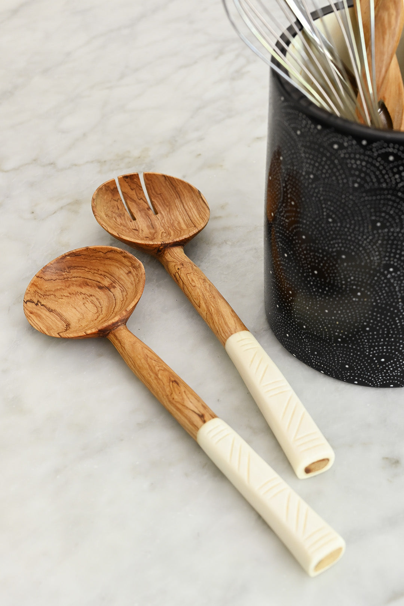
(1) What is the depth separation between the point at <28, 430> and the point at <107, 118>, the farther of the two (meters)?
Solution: The depth of the point at <107, 118> exceeds that of the point at <28, 430> by 0.203m.
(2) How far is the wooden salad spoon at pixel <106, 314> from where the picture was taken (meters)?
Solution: The depth at the wooden salad spoon at pixel <106, 314> is 0.539m.
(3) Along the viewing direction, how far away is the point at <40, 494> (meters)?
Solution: In this image, the depth of the point at <40, 494> is roughly 0.480m.
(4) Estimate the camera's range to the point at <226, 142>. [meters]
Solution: From the viewpoint of this photo, the point at <226, 142> is 0.680m away.
